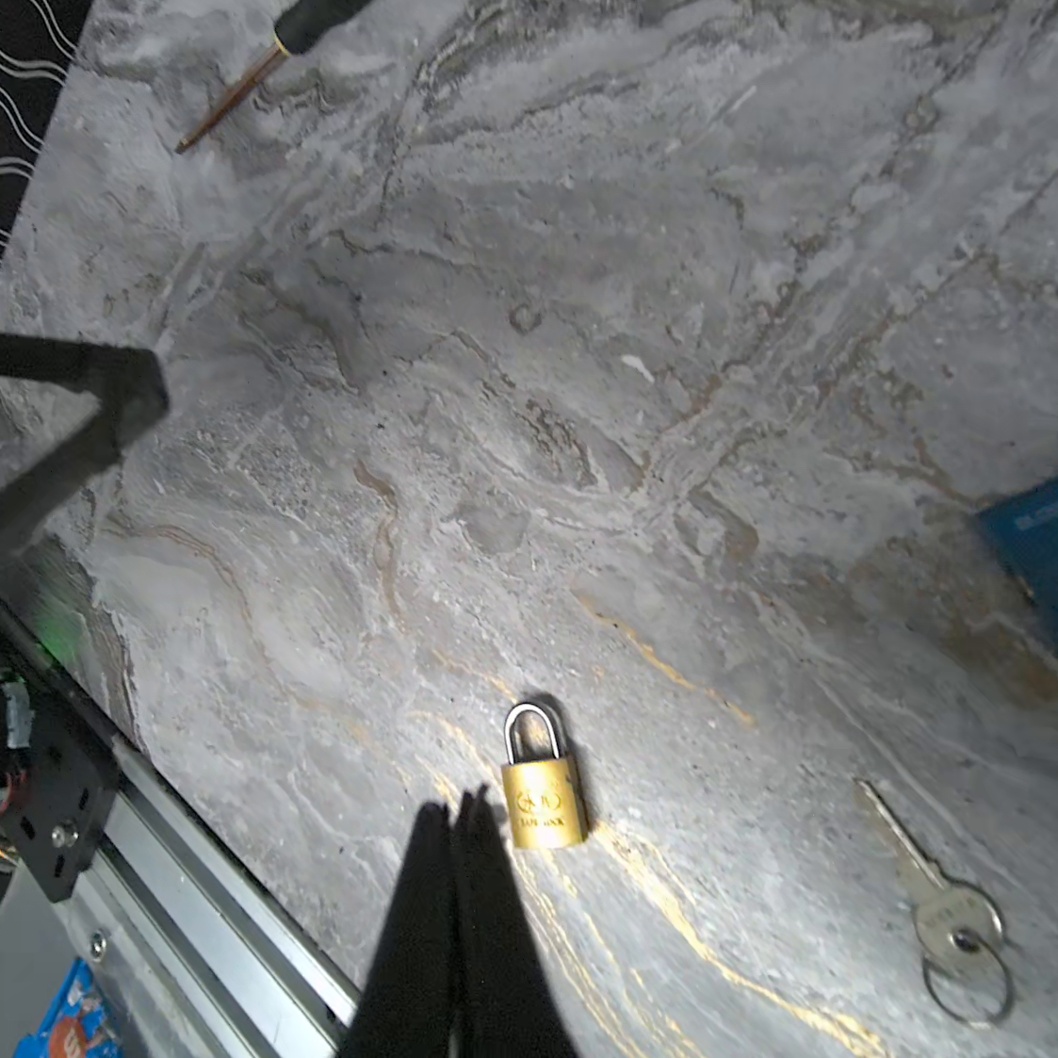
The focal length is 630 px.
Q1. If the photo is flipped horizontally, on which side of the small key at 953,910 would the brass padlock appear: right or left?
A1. right

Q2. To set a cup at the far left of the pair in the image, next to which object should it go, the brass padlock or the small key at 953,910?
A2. the brass padlock

